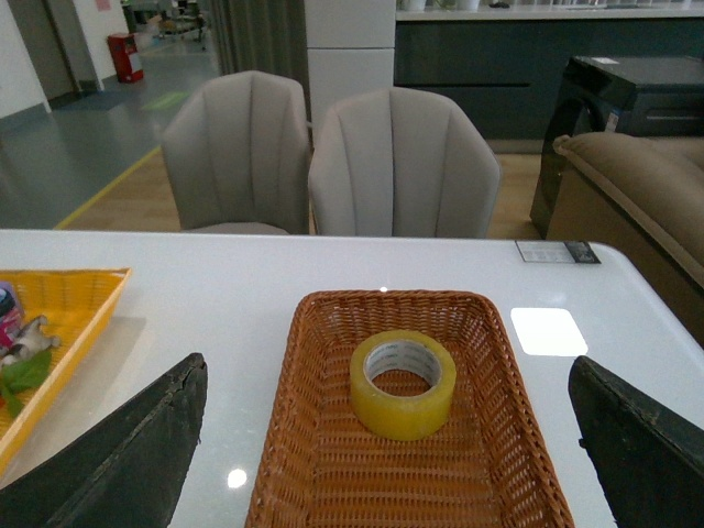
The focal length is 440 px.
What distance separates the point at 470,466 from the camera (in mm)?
424

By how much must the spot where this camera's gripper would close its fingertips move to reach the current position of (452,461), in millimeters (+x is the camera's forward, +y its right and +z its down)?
(330, 92, 168)

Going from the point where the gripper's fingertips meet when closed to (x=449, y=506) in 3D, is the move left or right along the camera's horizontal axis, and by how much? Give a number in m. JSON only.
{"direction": "right", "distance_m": 0.080}

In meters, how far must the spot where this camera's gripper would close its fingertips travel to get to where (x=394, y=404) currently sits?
0.34

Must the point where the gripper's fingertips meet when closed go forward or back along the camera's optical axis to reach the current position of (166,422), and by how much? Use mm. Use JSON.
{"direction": "back", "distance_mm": 20}

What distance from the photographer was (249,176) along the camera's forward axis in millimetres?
1422

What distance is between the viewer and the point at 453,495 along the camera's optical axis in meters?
0.40

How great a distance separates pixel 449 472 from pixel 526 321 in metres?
0.28

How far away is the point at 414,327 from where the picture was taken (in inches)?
22.19

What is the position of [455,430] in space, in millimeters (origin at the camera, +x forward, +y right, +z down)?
(459, 109, 170)

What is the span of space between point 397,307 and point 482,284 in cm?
21.1

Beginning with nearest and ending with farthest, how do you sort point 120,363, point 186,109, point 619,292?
point 120,363 → point 619,292 → point 186,109

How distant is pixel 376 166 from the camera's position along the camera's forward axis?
108.1cm

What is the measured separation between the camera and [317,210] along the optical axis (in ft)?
3.43

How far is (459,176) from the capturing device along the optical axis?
3.422ft

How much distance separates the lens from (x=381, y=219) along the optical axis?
1137 millimetres

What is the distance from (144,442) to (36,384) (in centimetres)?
55.4

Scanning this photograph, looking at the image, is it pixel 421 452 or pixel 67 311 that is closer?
pixel 421 452

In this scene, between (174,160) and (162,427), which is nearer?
(162,427)

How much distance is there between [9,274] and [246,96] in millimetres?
904

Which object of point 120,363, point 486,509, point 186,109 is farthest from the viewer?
point 186,109

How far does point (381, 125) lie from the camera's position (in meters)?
1.06

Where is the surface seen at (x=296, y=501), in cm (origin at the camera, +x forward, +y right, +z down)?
(38.1, -4.9, 20.3)

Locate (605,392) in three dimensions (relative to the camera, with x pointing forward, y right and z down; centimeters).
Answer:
(8.6, 5.0, 2.4)

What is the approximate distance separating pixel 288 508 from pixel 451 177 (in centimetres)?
86.1

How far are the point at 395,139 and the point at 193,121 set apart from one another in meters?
0.66

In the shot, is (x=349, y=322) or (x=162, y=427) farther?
(x=349, y=322)
